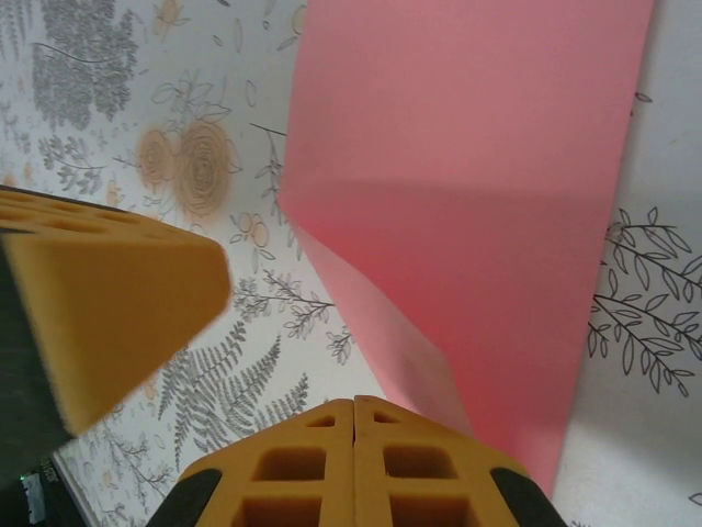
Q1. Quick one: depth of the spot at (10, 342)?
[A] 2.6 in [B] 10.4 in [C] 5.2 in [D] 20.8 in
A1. A

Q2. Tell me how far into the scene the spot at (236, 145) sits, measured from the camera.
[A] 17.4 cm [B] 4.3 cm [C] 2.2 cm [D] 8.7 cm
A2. A

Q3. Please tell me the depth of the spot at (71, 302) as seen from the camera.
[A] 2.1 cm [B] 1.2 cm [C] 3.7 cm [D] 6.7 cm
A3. D

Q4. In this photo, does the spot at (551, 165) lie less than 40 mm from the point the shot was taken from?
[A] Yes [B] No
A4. B

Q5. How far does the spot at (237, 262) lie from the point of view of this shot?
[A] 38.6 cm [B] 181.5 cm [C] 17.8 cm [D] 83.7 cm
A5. C

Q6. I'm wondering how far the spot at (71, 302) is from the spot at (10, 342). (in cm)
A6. 1.0 cm

